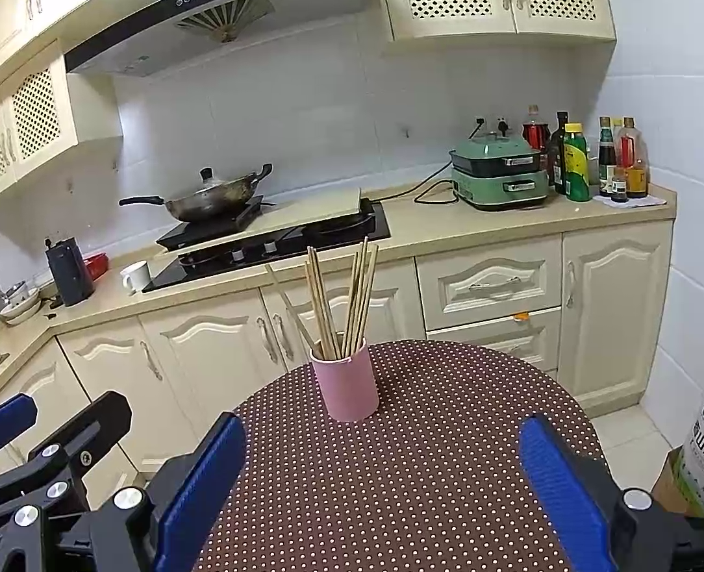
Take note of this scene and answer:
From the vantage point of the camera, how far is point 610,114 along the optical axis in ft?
3.616

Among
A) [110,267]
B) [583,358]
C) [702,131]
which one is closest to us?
[702,131]

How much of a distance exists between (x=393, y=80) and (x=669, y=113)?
0.932 meters

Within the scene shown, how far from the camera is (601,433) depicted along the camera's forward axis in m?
1.144

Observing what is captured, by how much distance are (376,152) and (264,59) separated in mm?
554

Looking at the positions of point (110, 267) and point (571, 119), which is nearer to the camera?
point (571, 119)

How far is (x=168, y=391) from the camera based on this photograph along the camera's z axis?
1157 mm

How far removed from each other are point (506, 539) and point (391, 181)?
1303 mm

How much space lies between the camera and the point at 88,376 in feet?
3.748

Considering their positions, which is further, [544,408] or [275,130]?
[275,130]

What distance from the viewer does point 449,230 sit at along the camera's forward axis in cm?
98.8

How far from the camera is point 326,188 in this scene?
1471 mm

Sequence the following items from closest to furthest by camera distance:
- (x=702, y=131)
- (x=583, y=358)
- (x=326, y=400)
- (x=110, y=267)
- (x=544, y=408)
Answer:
(x=544, y=408) → (x=326, y=400) → (x=702, y=131) → (x=583, y=358) → (x=110, y=267)

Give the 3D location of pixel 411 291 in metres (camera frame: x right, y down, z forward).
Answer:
(0.150, 0.014, 1.008)

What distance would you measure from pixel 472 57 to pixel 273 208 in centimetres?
90.8

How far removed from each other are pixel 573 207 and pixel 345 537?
1024 millimetres

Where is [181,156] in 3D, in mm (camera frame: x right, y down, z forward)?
(-670, -512, 1409)

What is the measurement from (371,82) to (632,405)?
1.548 meters

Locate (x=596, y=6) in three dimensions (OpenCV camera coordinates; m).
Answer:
(0.756, -0.927, 0.870)

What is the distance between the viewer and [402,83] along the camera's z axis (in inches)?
51.33

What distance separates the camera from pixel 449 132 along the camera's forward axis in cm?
136.8

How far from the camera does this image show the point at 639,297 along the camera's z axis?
1.000m
